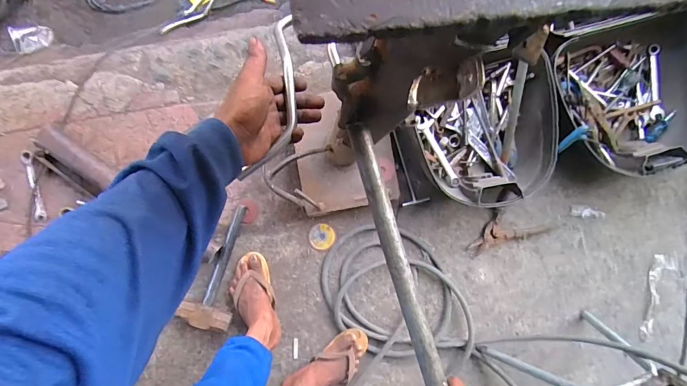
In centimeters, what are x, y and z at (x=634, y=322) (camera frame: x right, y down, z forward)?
(77.5, 34.5, 100.6)

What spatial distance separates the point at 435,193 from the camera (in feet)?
3.22

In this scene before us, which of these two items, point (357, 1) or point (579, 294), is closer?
point (357, 1)

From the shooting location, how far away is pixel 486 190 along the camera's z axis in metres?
0.93

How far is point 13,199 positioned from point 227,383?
72.2 centimetres

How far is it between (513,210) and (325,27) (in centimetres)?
100.4

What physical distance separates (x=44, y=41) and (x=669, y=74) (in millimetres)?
1608

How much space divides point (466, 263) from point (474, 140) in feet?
1.06

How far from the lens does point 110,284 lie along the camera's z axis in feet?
0.83

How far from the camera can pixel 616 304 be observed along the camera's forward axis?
1003mm

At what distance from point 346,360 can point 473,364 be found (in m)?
0.34

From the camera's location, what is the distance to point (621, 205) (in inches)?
39.34

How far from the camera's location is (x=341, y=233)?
98.8 cm

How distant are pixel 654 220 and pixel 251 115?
113.5cm

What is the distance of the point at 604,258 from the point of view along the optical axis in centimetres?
100.9

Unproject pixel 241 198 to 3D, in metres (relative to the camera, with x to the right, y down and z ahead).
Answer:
(-0.274, 0.014, 1.010)

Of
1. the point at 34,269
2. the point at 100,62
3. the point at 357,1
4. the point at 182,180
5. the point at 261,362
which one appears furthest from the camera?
the point at 100,62

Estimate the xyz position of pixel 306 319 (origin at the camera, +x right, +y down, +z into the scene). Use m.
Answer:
(-0.097, 0.330, 0.983)

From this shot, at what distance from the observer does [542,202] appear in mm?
1009

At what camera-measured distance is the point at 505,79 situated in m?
0.93

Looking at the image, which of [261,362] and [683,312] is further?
[683,312]

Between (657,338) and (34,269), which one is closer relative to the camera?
(34,269)

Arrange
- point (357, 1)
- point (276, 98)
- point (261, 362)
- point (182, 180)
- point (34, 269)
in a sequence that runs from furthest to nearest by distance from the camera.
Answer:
1. point (261, 362)
2. point (276, 98)
3. point (182, 180)
4. point (34, 269)
5. point (357, 1)
